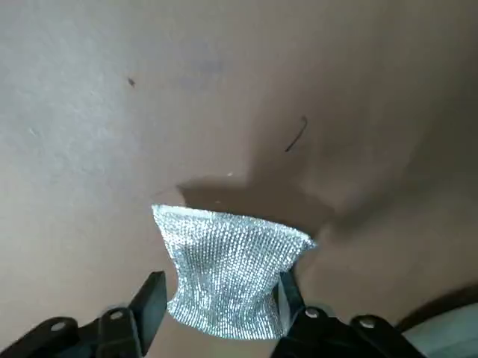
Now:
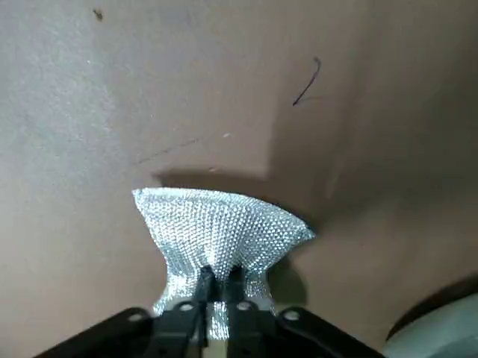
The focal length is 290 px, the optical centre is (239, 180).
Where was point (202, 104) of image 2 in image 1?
[211, 149]
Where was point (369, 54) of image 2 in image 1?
[343, 115]
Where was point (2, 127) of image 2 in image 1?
[40, 165]
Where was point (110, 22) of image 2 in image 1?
[141, 87]
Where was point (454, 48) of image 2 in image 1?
[406, 112]
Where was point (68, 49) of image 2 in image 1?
[103, 106]
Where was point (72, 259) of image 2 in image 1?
[88, 277]
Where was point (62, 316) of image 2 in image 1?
hidden
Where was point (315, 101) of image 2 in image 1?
[302, 149]
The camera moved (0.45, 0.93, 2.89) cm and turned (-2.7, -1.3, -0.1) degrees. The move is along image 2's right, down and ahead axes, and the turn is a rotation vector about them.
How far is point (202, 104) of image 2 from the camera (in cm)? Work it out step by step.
In image 1: (211, 149)
Lens distortion: small
With the camera's turn undone = (211, 149) rotated by (2.7, 1.3, 0.1) degrees = (218, 135)
Shift in y = 135 - 104 = 31 px
Pixels from centre = 135 - 180 = -45 px
Depth = (focal length * move down - pixels from centre * move ahead) / shift = (290 * 0.93 - (-45) * 2.89) / 31 = (269.7 - (-130.05)) / 31 = 399.75 / 31 = 12.9 cm
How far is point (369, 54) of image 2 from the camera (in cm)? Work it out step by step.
In image 1: (343, 115)
Lens distortion: small
With the camera's turn undone = (343, 115) rotated by (2.7, 1.3, 0.1) degrees = (352, 100)
Shift in y = 100 - 54 = 46 px
Pixels from centre = 100 - 180 = -80 px
Depth = (focal length * move down - pixels from centre * move ahead) / shift = (290 * 0.93 - (-80) * 2.89) / 46 = (269.7 - (-231.2)) / 46 = 500.9 / 46 = 10.9 cm
